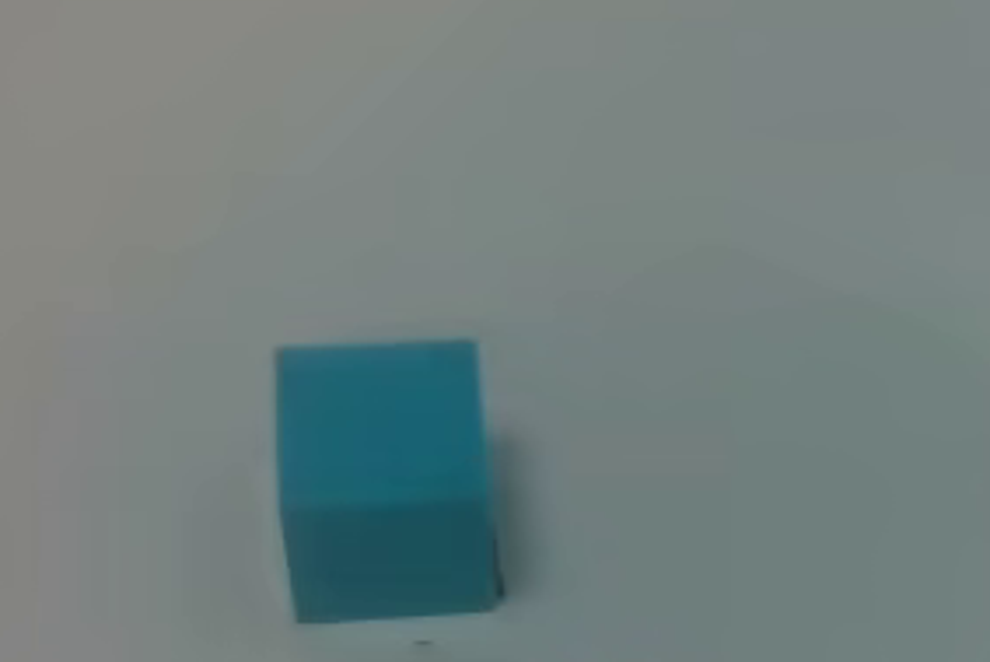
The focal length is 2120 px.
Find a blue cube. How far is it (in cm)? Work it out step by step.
Pixel: (386, 460)
Edges: (375, 345), (395, 618)
Span in pixels = √((395 - 375)² + (618 - 345)²) = 274 px
Physical span ≈ 5.6 cm
Distance = focal length · physical span / span in pixels = 2120 · 5.6 / 274 = 43.3 cm
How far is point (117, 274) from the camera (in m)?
0.49
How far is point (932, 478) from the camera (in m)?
0.48
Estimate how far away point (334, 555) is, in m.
0.42
